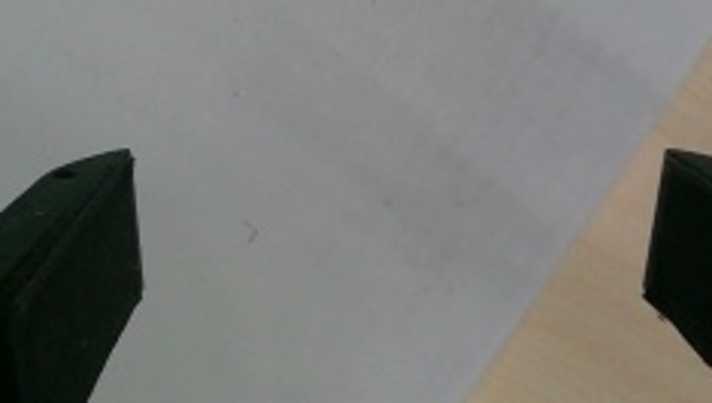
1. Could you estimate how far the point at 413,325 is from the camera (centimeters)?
25.7 centimeters.
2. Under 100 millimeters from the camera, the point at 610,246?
No.
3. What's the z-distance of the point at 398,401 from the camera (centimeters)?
25.9 centimeters.
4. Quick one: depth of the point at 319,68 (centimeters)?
25.2 centimeters.
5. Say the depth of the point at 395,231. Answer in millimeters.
255 millimeters.
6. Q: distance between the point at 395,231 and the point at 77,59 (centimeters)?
14.1 centimeters.
